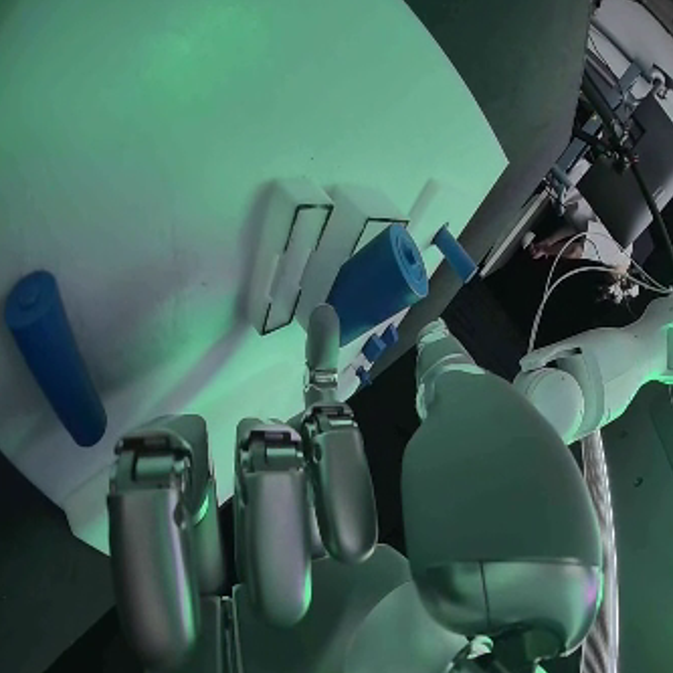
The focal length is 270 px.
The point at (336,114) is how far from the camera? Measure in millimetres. 89 mm
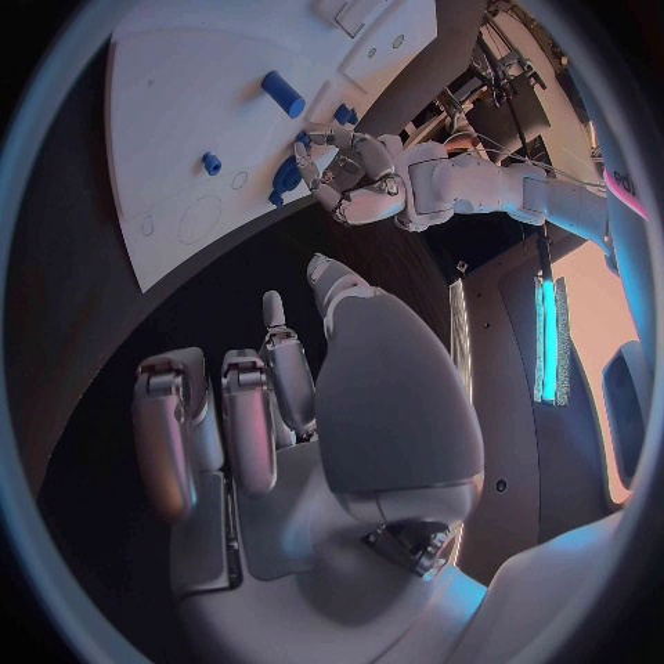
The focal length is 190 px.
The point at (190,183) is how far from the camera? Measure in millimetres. 127 mm
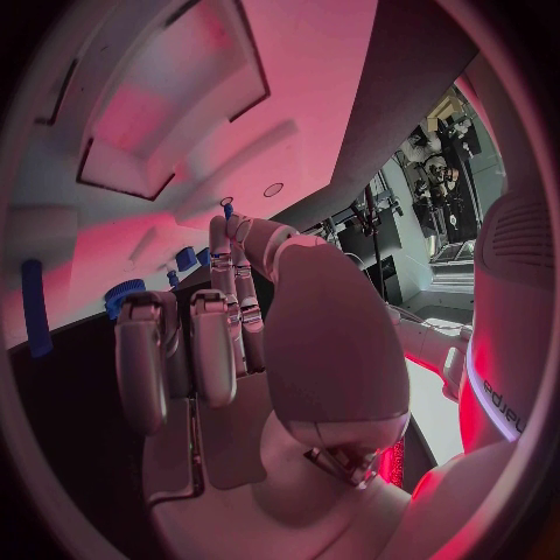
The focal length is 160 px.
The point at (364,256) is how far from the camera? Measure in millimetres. 1341 mm
